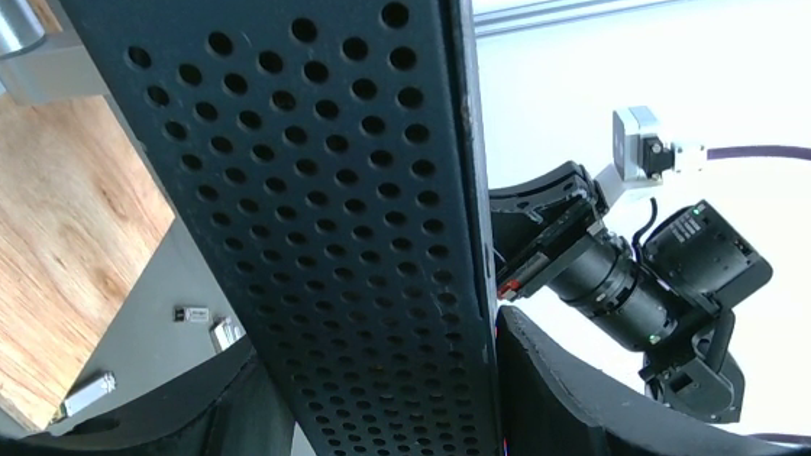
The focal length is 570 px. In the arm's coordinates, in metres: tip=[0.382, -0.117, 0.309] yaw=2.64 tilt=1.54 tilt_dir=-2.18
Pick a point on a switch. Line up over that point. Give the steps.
Switch: pixel (328, 216)
Where the gripper would land: left of the picture
Error right in the picture ≈ -0.070 m (measured parallel to the ground, though from here the point appears right of the landing spot)
Error up in the picture ≈ -0.019 m
Picture right, in the arm's axes = (cos(yaw), sin(yaw)) = (cos(2.64), sin(2.64)) = (-0.877, 0.481)
Picture up, in the arm's axes = (-sin(yaw), cos(yaw)) = (-0.481, -0.877)
Move = error right × picture right + error up × picture up = -0.070 × (-0.877, 0.481) + (-0.019) × (-0.481, -0.877) = (0.071, -0.017) m
Target = tip + move = (0.382, -0.117) + (0.071, -0.017) = (0.453, -0.134) m
Distance to move = √(0.071² + (-0.017)²) = 0.073 m
Lined up to begin with (within 0.02 m)? 0.073 ≥ 0.02, so no
